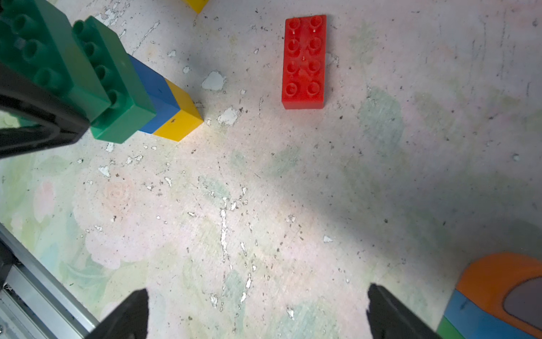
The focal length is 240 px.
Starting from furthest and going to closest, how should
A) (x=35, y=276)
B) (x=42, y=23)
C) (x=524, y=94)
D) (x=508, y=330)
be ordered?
(x=35, y=276) > (x=524, y=94) > (x=508, y=330) > (x=42, y=23)

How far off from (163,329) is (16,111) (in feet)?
0.69

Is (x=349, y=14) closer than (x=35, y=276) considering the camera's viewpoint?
Yes

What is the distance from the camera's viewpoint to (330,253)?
19.6 centimetres

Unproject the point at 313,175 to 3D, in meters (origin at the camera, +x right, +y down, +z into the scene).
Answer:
(0.033, 0.004, 0.201)

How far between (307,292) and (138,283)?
15.8cm

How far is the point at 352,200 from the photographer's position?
195 millimetres

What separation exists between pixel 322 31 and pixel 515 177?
162 mm

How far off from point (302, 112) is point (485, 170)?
5.16 inches

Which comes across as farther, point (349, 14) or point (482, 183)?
point (349, 14)

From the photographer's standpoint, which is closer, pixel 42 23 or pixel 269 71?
pixel 42 23

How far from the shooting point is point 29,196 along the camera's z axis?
0.844ft

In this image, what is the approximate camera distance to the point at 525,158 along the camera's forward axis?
0.18 metres

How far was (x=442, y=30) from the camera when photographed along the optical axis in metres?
0.19

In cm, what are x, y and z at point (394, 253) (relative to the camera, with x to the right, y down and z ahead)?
(8.9, 5.7, 18.8)

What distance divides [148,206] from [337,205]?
172 mm

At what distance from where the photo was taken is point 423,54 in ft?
0.62

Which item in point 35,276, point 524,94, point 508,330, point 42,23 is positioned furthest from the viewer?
point 35,276

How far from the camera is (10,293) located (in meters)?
0.26

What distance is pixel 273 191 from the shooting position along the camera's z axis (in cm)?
20.6

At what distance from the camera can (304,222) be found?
200 mm

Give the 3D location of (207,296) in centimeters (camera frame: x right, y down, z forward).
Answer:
(-5.6, 10.2, 21.3)

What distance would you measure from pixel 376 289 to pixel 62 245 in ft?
0.99
